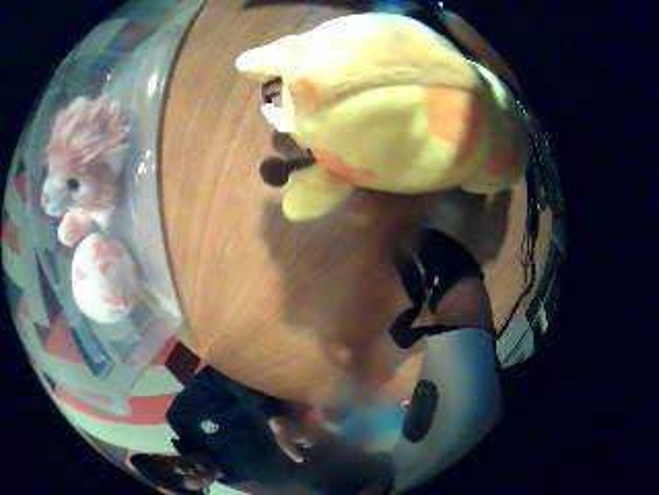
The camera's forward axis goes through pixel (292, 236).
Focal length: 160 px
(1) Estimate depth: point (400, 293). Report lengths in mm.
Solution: about 89 mm
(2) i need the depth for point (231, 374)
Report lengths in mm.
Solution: about 248 mm
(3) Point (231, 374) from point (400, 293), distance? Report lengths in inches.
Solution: about 13.8 in
